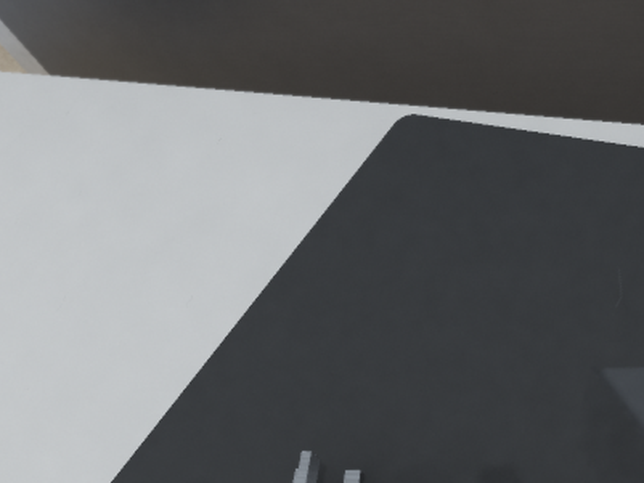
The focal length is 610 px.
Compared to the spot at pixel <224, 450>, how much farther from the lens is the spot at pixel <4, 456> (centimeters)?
6.1
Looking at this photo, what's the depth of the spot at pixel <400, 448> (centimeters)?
24.6
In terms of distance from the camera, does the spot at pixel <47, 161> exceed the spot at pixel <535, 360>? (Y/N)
Y.
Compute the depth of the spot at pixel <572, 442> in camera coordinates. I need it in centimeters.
22.1
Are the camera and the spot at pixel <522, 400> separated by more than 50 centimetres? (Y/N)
N.
